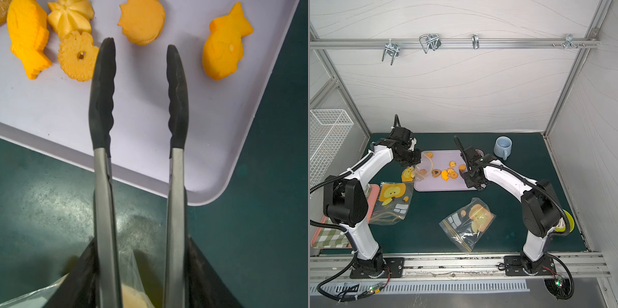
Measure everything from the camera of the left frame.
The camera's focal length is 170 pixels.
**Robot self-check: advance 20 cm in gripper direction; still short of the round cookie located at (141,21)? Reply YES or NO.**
NO

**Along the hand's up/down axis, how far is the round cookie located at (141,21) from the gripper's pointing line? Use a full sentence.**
The up/down move of the end effector in its own frame that lines it up with the round cookie located at (141,21) is 11.6 cm up.

